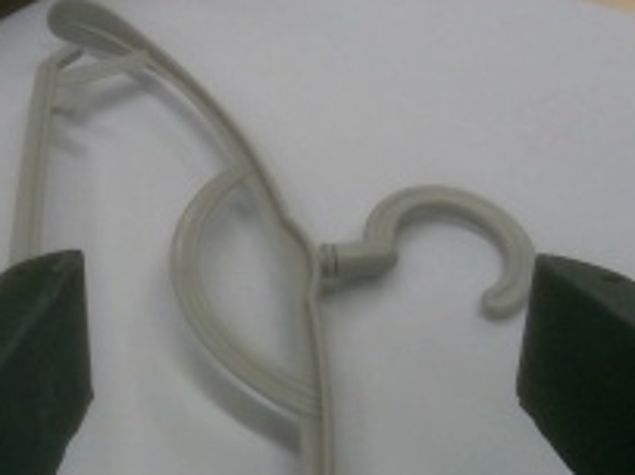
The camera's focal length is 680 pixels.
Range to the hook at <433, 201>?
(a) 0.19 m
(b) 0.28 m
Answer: b
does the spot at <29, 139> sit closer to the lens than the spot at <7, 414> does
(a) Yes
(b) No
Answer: b
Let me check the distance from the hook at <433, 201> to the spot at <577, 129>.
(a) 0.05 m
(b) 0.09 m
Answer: b
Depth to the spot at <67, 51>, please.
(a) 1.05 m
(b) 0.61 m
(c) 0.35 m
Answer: c
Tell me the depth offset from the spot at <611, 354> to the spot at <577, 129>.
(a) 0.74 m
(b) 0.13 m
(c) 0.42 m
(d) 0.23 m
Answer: d
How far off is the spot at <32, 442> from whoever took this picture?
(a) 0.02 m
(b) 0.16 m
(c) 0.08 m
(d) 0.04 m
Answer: c
